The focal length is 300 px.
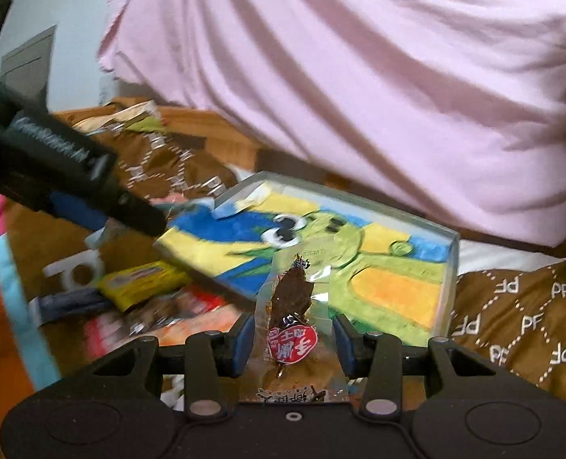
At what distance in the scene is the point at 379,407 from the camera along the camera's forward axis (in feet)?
0.17

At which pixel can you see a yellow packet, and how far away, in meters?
[142,281], 0.300 meters

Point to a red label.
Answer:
[293,344]

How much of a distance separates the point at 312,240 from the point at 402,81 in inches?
12.31

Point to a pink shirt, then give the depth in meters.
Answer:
[371,73], 0.454 meters

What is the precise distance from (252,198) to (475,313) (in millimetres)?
384

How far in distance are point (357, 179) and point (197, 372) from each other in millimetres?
457

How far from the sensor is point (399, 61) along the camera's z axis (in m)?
0.42

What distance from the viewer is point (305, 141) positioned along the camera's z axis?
1.613 feet

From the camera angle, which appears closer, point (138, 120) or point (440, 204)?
point (440, 204)

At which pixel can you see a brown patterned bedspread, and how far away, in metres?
(532, 321), 0.260 metres

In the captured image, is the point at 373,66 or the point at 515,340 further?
the point at 373,66

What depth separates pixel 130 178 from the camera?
1.430ft

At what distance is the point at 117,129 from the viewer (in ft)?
1.41

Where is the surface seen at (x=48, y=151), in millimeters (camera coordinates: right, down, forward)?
(-90, -32, 86)

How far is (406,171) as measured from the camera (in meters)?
0.43

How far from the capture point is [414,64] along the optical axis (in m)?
0.40

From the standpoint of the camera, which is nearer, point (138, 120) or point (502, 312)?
point (502, 312)

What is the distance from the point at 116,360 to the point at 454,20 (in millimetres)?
613

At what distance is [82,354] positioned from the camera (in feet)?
0.69

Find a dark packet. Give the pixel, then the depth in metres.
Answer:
(70, 301), 0.246 metres

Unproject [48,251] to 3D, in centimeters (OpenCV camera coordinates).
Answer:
(-27.0, 2.0, 26.7)
